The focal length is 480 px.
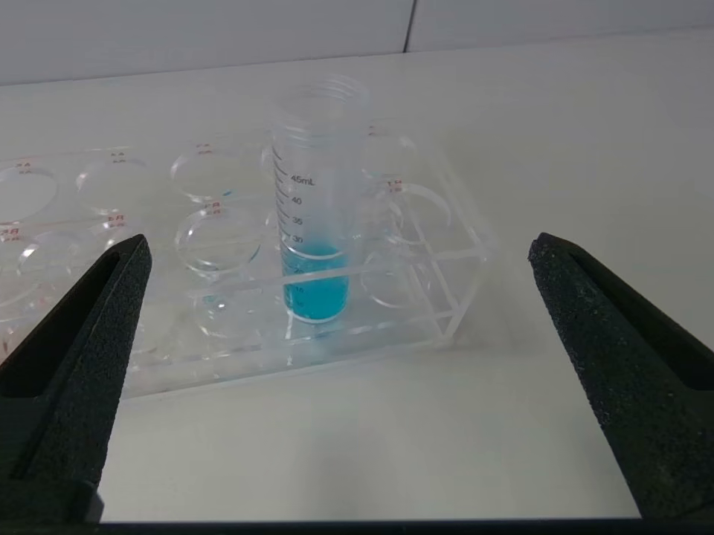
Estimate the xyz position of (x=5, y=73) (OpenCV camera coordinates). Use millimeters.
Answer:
(-249, -139, 313)

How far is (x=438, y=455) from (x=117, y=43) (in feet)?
1.096

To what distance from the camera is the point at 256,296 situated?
240 millimetres

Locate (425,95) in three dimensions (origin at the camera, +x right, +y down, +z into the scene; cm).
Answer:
(5.1, -13.0, 36.8)

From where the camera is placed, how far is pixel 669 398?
77 mm

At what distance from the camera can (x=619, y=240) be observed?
301mm

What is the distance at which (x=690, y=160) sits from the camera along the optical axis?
358 mm

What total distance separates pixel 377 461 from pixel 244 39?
306mm

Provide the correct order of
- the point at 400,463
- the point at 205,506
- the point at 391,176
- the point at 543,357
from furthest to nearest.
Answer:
the point at 391,176, the point at 543,357, the point at 400,463, the point at 205,506

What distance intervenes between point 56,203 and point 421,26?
30.2cm

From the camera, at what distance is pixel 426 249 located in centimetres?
27.5

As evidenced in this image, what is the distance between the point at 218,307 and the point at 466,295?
0.425 feet

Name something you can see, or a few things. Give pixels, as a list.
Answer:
- clear rack (437, 298)

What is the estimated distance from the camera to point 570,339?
0.346ft

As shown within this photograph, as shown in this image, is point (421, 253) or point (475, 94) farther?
point (475, 94)

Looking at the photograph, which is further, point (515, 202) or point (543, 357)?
point (515, 202)

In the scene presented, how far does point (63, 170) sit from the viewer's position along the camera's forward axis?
0.911 feet

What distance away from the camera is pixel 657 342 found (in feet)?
0.290
